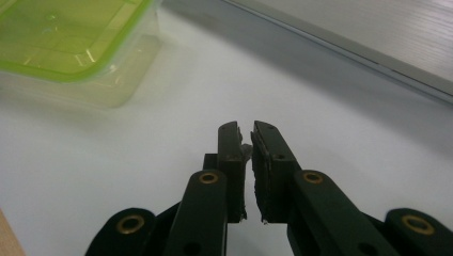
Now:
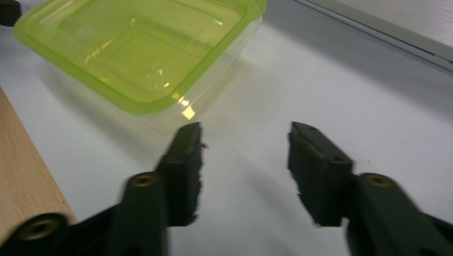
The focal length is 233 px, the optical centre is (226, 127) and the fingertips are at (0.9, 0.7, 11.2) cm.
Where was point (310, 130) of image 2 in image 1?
[229, 165]
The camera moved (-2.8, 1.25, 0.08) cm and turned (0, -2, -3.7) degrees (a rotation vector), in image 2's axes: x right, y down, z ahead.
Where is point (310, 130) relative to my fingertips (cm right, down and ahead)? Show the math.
Match in image 1: (229, 165)
Lens distortion: small
With the camera's turn undone = (229, 165) rotated by (0, 2, 3.7) degrees = (235, 165)
Shift in x = 235 - 310 = -75 px
Pixels from centre = 235 - 226 = 9 px
Depth = (focal length · move right - pixels from centre · move ahead) / shift = (233 · (-2.8) - 9 · 0.08) / (-75) = (-652.4 - 0.72) / (-75) = -653.12 / (-75) = 8.7 cm
Right of the camera = (x - centre x) · depth / focal length = (310 - 226) · 8.7 / 233 = 3.1 cm
Down from the camera = (y - centre y) · depth / focal length = (130 - 127) · 8.7 / 233 = 0.1 cm
From the fingertips = (right, down, depth) - fingertips = (3.1, 0.1, 8.7) - (0.9, 0.7, 11.2) = (2.2, -0.6, -2.5) cm
Between the fingers? maybe
